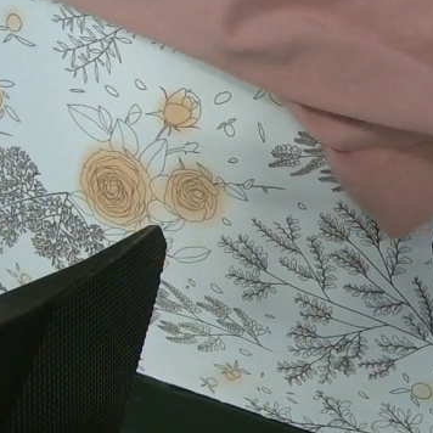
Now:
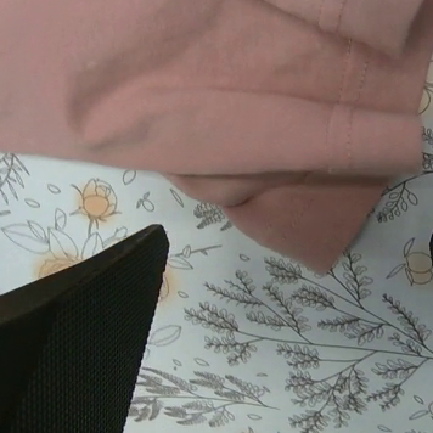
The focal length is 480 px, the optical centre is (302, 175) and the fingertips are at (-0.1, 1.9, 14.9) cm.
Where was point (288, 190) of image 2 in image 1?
[394, 154]
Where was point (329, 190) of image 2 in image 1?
[429, 167]
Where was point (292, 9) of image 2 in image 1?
out of view
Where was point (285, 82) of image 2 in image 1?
[431, 56]
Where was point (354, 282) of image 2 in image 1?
[394, 259]
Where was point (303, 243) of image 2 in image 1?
[389, 206]
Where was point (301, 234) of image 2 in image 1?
[391, 196]
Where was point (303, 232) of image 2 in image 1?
[393, 196]
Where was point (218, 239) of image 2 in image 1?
[284, 181]
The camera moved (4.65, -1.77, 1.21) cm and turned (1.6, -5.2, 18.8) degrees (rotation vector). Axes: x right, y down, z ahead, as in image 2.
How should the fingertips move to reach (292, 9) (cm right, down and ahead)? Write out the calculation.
Same point in image 1: out of view, so can't triangulate
Depth ≈ 14.2 cm
Right of the camera = (x − centre x) × depth / focal length = (292 − 302) × 14.2 / 480 = -0.3 cm
Down from the camera = (y − centre y) × depth / focal length = (9 − 175) × 14.2 / 480 = -4.9 cm
Offset = (right, down, depth) − fingertips = (-0.3, -4.9, 14.2) − (-0.1, 1.9, 14.9) = (-0.2, -6.8, -0.7) cm
Between the fingers? no
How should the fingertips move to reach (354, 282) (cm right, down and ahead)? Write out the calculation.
Same point in image 1: (394, 259)
Lens distortion: small
Corrected for the turn = (394, 259) rotated by (-1.6, 5.2, -18.8) degrees = (465, 232)
Parallax in x = 465 − 354 = 111 px
Pixels from centre = 465 − 302 = 163 px
Depth = (focal length × move right − pixels from centre × move ahead) / parallax = (480 × 4.65 − 163 × 1.21) / 111 = (2232 − 197.23) / 111 = 2034.77 / 111 = 18.3 cm
Right of the camera = (x − centre x) × depth / focal length = (354 − 302) × 18.3 / 480 = 2.0 cm
Down from the camera = (y − centre y) × depth / focal length = (282 − 175) × 18.3 / 480 = 4.1 cm
Offset = (right, down, depth) − fingertips = (2.0, 4.1, 18.3) − (-0.1, 1.9, 14.9) = (2.1, 2.2, 3.4) cm
Between the fingers? no
